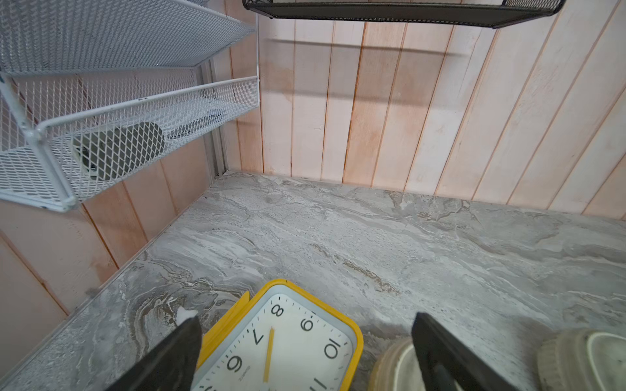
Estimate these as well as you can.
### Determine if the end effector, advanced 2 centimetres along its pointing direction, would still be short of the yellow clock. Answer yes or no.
yes

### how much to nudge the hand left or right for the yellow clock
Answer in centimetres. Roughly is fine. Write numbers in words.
left two centimetres

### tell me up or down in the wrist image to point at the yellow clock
down

